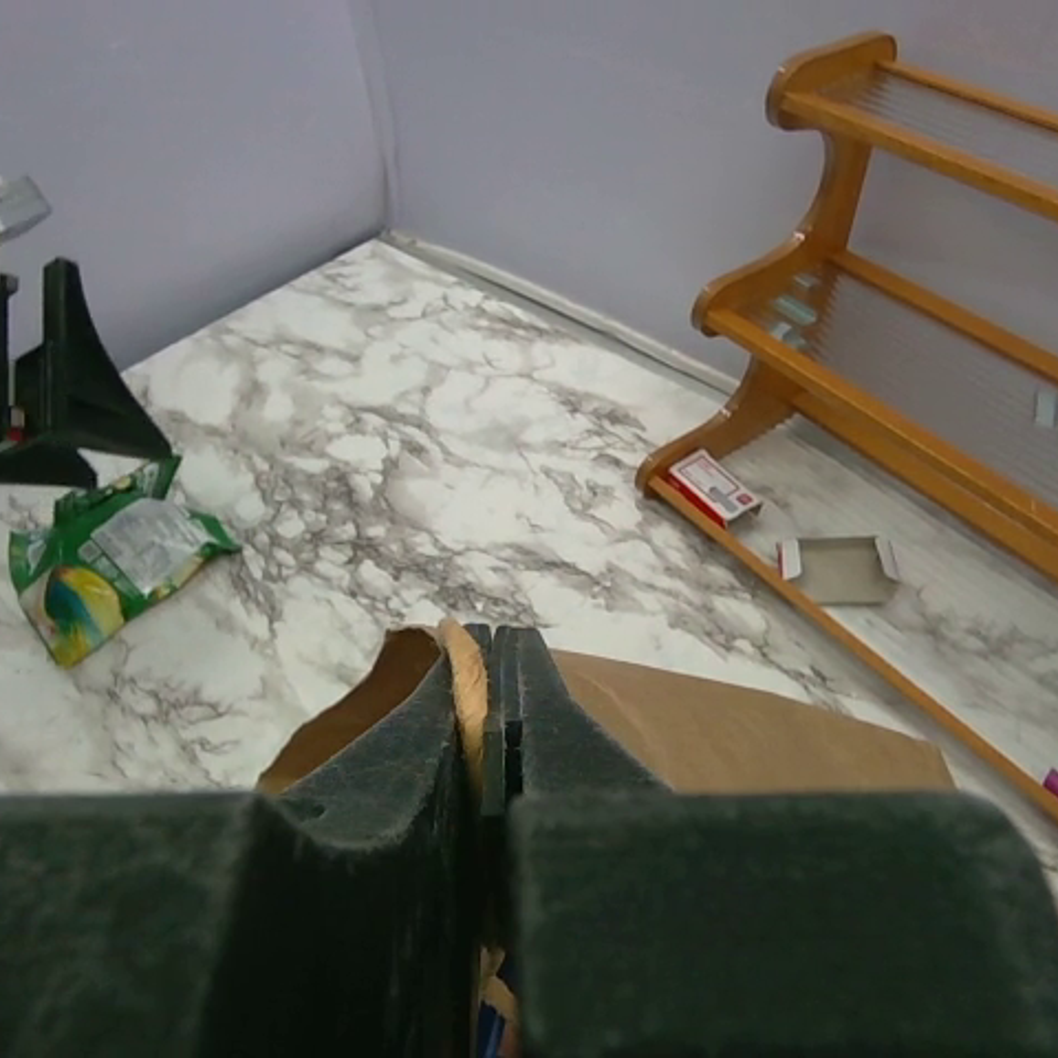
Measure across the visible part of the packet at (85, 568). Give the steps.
Actual size: about 12.6 cm
Endpoints: (24, 611), (176, 505)
Size in pixels = sqrt((176 - 24)^2 + (611 - 505)^2) = 185 px
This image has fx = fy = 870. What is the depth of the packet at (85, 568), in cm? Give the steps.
Distance from the camera = focal length * actual size / size in pixels = 870 * 12.6 / 185 = 59.3 cm
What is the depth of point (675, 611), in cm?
61.6
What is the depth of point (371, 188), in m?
0.978
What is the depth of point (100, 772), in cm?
54.0
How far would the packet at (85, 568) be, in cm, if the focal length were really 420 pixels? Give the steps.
Distance from the camera = focal length * actual size / size in pixels = 420 * 12.6 / 185 = 28.6 cm
